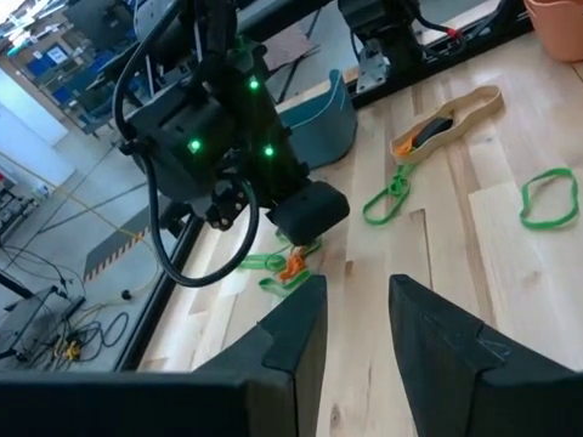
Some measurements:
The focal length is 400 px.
* **in-plane offset from the gripper axis to the orange basket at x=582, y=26 (cm):** right 25, then up 11
* **forward gap from the jaw tips along the gripper's pointing direction to the orange basket (cm):** 35
